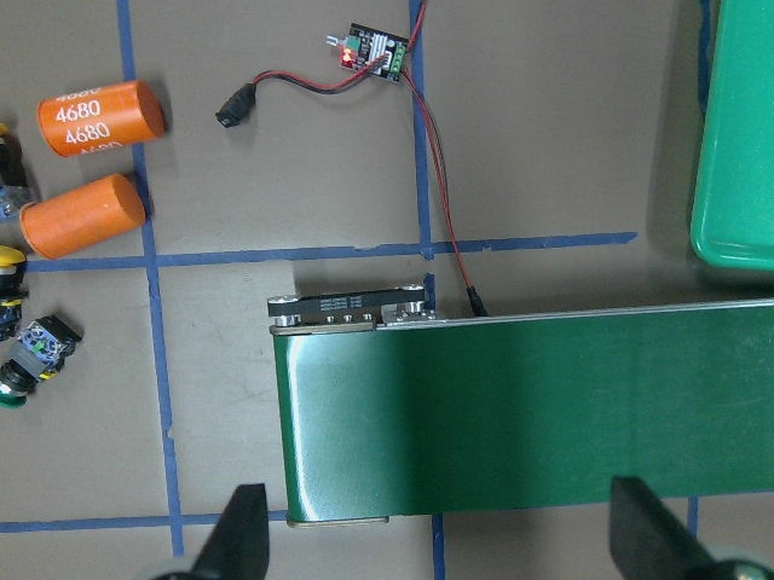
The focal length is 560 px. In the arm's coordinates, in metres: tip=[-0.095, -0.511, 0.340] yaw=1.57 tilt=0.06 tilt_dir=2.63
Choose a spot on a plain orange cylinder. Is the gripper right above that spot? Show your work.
Plain orange cylinder: pixel (100, 210)
Where the gripper would land: (398, 348)
Error right in the picture ≈ -0.231 m
Error up in the picture ≈ 0.112 m
Picture right, in the arm's axes = (cos(yaw), sin(yaw)) = (cos(1.57), sin(1.57)) = (0.001, 1.000)
Picture up, in the arm's axes = (-sin(yaw), cos(yaw)) = (-1.000, 0.001)
Move = error right × picture right + error up × picture up = -0.231 × (0.001, 1.000) + 0.112 × (-1.000, 0.001) = (-0.112, -0.231) m
New position = tip + move = (-0.095, -0.511) + (-0.112, -0.231) = (-0.207, -0.742) m
Length of the move = √((-0.112)² + (-0.231)²) = 0.257 m
Lined up (within 0.02 m)? 0.257 ≥ 0.02, so no
